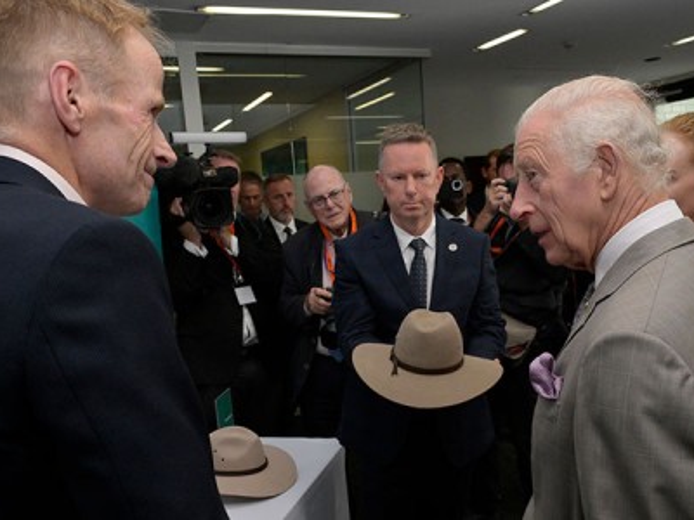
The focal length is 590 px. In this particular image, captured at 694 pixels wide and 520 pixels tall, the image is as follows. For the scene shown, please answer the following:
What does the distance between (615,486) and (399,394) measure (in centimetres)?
88

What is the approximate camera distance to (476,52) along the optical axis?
304 inches

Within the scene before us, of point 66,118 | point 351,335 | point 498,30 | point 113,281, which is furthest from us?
point 498,30

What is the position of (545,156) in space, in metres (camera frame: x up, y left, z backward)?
(0.17, -0.33, -0.97)

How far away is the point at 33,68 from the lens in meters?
0.71

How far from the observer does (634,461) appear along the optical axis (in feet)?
2.34

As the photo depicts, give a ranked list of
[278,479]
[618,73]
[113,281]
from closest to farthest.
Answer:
[113,281] → [278,479] → [618,73]

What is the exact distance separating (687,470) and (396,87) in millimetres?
7495

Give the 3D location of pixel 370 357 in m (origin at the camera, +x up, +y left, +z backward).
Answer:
(-0.28, -0.07, -1.71)

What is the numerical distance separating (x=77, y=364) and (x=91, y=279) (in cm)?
8

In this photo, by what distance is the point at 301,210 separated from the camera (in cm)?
719

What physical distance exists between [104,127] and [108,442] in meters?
0.39

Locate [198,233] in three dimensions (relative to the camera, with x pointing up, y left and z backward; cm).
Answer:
(11, 59, -240)

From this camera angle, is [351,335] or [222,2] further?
[222,2]

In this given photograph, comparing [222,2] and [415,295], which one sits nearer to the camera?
[415,295]

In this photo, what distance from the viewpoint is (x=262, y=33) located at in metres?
6.30

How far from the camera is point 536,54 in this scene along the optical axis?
7.98 m

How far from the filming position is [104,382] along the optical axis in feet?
1.87

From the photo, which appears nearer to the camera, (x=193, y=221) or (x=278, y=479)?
(x=278, y=479)

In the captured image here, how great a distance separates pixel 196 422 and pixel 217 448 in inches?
34.9

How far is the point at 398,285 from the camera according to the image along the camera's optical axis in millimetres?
1884

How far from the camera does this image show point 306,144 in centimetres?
731

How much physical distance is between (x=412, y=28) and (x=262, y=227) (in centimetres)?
435
